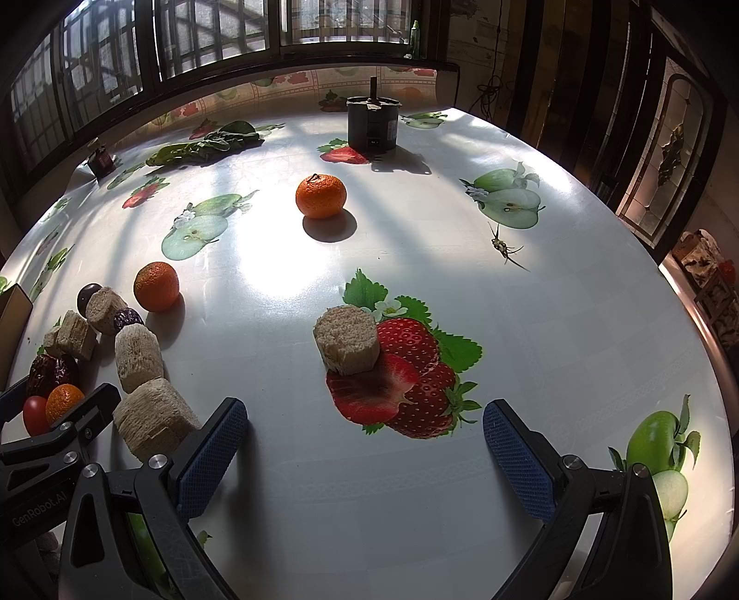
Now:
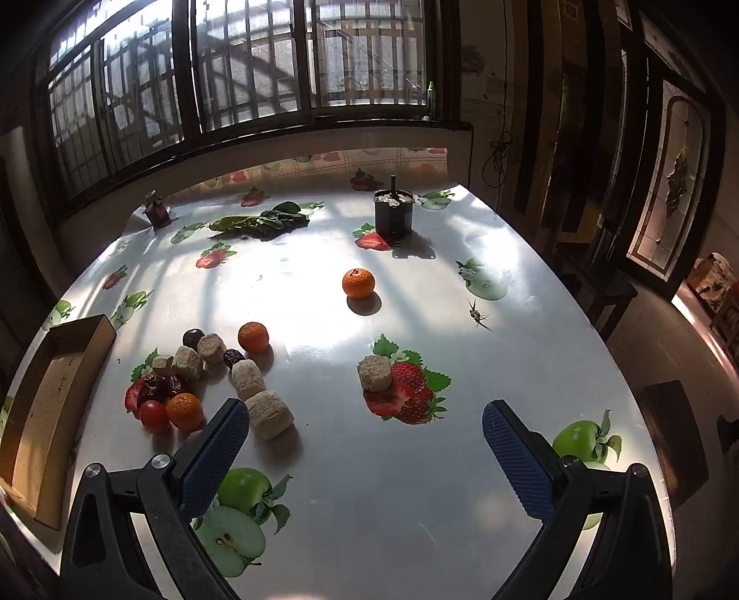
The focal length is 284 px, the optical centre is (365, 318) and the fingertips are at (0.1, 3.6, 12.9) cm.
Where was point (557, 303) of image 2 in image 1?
[611, 237]
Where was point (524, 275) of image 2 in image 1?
[558, 200]
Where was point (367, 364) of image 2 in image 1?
[333, 324]
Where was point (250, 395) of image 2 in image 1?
[130, 390]
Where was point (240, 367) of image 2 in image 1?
[122, 338]
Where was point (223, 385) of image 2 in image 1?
[114, 367]
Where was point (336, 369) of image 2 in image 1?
[279, 335]
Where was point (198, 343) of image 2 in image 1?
[88, 303]
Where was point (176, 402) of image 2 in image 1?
[51, 400]
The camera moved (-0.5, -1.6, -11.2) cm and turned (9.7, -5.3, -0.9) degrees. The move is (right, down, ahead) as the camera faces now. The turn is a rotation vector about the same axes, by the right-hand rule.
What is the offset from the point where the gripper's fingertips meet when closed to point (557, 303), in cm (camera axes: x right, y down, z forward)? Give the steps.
Match in image 1: (611, 237)
Lens distortion: too large to triangulate
Depth ≈ 25.0 cm
Right of the camera ≈ 20.4 cm
Down from the camera ≈ -1.6 cm
Offset = (right, down, depth) - fingertips = (20.4, -1.6, 25.0) - (0.1, 3.6, 12.9) = (20.3, -5.2, 12.1) cm
Between the fingers? no
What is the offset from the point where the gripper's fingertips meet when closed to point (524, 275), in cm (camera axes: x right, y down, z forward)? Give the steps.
Match in image 1: (558, 200)
Lens distortion: too large to triangulate
Depth ≈ 29.5 cm
Right of the camera ≈ 18.8 cm
Down from the camera ≈ -5.1 cm
Offset = (right, down, depth) - fingertips = (18.8, -5.1, 29.5) - (0.1, 3.6, 12.9) = (18.7, -8.7, 16.6) cm
Between the fingers? no
